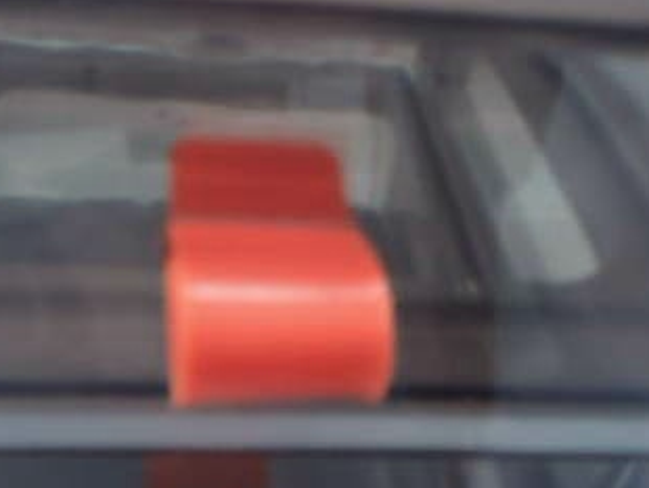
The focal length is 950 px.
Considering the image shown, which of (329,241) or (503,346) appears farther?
(503,346)

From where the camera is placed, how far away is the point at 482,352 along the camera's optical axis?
0.303 ft

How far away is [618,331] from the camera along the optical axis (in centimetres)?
9.4

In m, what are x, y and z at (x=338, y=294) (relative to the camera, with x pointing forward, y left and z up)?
(0.068, -0.001, -0.004)

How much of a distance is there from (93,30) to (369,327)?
2.9cm

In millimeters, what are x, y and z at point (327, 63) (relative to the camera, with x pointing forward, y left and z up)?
(71, 0, 14)

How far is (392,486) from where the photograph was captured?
0.361ft

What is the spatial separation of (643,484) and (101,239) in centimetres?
7.1

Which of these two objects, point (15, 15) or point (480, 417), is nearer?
point (15, 15)

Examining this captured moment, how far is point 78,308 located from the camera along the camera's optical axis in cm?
8.5

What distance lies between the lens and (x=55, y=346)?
87 millimetres

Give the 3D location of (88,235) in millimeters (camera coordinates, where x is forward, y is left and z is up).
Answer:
(80, 20, 1)

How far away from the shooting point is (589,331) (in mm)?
93

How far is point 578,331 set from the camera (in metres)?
0.09

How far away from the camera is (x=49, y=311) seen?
8.4 cm

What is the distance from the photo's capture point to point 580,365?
0.10 metres

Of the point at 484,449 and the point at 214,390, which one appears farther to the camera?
the point at 484,449

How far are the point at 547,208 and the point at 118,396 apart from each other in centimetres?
4.3

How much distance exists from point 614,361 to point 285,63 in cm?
4.7

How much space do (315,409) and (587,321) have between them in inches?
1.08
